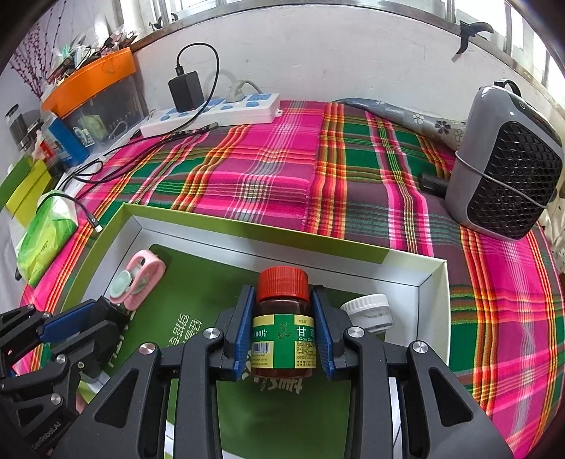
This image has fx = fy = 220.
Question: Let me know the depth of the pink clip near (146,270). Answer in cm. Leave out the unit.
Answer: 12.8

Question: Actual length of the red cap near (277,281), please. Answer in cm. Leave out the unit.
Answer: 2.6

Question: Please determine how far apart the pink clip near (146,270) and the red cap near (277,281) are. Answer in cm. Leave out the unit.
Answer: 9.4

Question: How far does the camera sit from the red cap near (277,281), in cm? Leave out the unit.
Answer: 10.6

